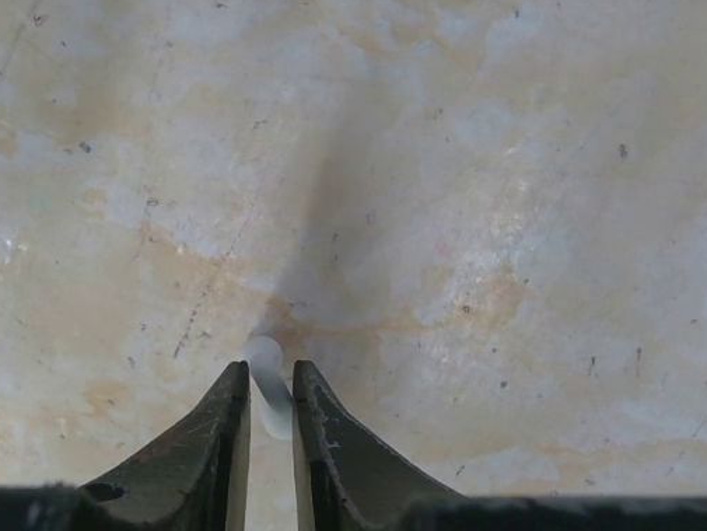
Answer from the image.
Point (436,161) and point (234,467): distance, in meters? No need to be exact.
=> 0.09
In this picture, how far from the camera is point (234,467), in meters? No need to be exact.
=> 0.09
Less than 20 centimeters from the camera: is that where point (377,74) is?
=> yes
